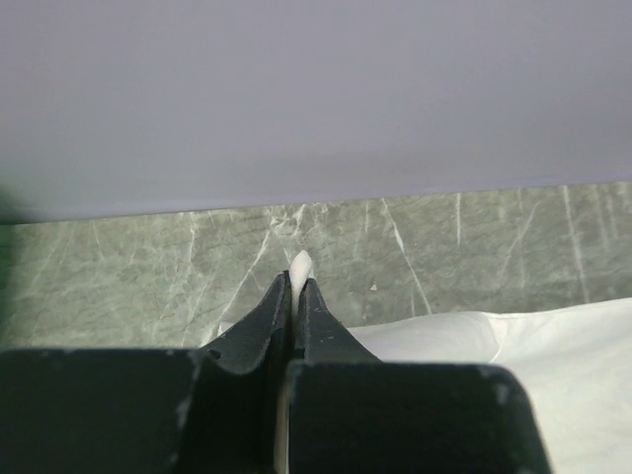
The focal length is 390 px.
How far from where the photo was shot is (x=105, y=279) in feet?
1.058

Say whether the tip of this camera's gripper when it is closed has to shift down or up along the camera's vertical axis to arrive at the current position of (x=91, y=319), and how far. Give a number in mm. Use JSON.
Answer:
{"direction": "down", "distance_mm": 47}

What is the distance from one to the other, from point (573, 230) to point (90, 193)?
0.506 m

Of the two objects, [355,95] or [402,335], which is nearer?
[355,95]

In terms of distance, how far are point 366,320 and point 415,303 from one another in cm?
5.2

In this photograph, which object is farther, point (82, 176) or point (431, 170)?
point (431, 170)

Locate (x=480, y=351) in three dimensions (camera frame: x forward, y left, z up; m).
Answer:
(0.322, -0.139, -0.094)

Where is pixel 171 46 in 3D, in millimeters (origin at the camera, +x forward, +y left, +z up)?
(216, 81, 109)

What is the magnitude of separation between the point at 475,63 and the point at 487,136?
4.02 inches

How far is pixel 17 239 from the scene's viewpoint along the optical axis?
1.052 feet

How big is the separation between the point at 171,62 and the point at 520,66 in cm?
24.2

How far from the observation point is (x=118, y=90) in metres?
0.237

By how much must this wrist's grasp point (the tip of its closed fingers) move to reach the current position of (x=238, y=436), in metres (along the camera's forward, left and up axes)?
(-0.093, 0.005, -0.011)

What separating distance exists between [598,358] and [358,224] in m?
0.245

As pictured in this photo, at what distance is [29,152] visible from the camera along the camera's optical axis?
27.3cm

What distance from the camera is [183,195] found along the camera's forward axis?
0.354 meters

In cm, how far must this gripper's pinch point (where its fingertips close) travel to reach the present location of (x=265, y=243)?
21.8

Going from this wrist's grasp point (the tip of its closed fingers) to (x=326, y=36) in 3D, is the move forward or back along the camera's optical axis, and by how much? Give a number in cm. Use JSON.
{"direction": "forward", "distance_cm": 7.8}

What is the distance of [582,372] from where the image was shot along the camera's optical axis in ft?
1.098

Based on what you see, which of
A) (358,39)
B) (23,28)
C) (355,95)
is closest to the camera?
(23,28)

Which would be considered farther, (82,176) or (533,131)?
(533,131)

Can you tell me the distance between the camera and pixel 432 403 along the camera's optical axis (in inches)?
1.24

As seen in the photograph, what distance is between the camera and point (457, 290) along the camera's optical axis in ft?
1.263

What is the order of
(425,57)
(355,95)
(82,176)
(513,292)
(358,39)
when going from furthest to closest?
(513,292)
(82,176)
(355,95)
(425,57)
(358,39)

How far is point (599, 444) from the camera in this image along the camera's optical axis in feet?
1.040

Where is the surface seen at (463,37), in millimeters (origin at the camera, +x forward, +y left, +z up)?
(245, -95, 130)

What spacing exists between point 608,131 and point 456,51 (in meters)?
0.240
